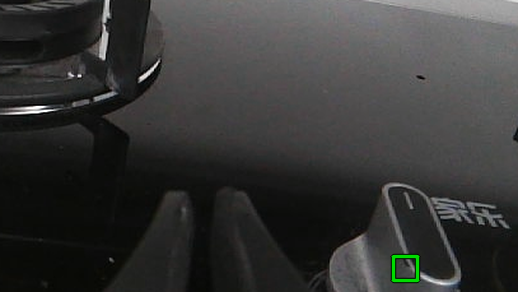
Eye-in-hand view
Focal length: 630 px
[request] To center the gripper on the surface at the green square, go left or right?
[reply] Hmm, right.
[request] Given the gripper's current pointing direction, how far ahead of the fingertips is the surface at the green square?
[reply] Looks like 4.6 cm.
